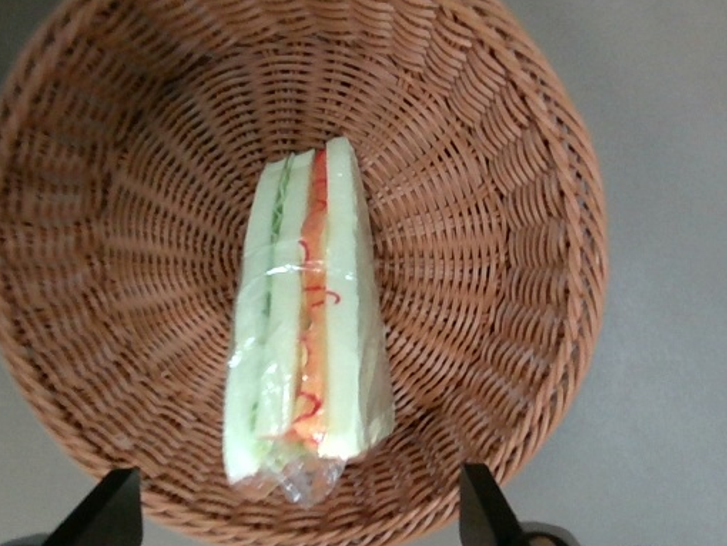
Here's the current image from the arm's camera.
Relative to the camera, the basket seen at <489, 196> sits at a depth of 276mm.
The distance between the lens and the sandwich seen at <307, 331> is 201mm.
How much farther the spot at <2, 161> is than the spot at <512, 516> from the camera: 138mm.
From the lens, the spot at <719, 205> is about 277mm away.
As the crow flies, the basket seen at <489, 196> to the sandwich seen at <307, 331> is 127mm.
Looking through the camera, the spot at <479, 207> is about 275mm away.
